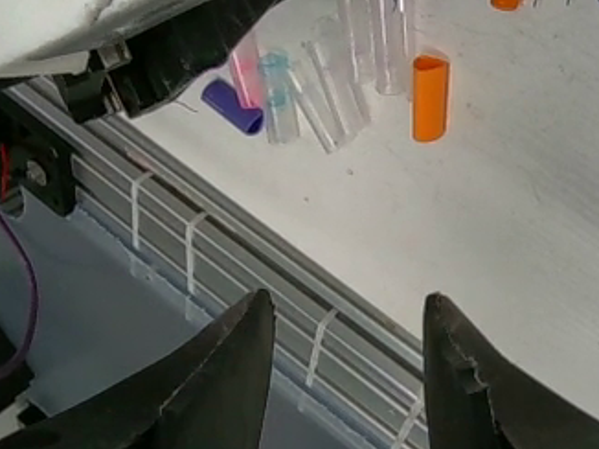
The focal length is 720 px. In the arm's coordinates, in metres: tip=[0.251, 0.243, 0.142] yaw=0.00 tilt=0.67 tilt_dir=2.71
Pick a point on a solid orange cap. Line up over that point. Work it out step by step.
Solid orange cap: at (432, 69)
Going straight down, the gripper lands at: (588, 94)
Offset right in the image ≈ -0.055 m
Offset up in the image ≈ -0.004 m
Image right, in the arm's axes = (cos(yaw), sin(yaw)) = (cos(0.00), sin(0.00)) = (1.000, 0.000)
Image up, in the arm's axes = (-sin(yaw), cos(yaw)) = (0.000, 1.000)
Move = offset right * image right + offset up * image up = -0.055 * (1.000, 0.000) + (-0.004) * (0.000, 1.000) = (-0.055, -0.004) m
Goal = tip + move = (0.251, 0.243) + (-0.055, -0.004) = (0.196, 0.239) m
Distance to move = sqrt((-0.055)^2 + (-0.004)^2) = 0.055 m
Lined up before the move (within 0.02 m)? 0.055 >= 0.02, so no
